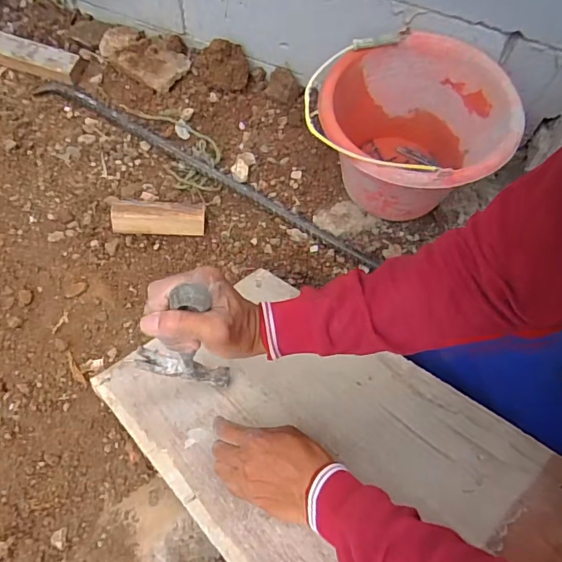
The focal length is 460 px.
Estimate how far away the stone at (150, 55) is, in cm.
97.2
